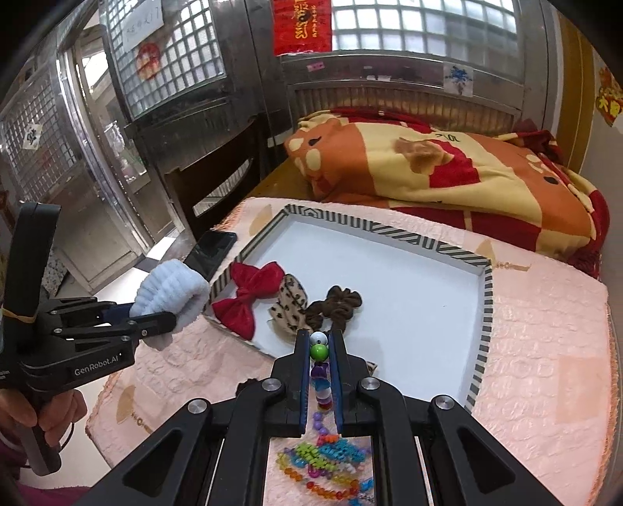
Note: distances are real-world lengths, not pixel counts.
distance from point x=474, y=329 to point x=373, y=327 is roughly 5 inches
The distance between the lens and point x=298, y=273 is 13 inches.
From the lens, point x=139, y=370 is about 10 inches away.
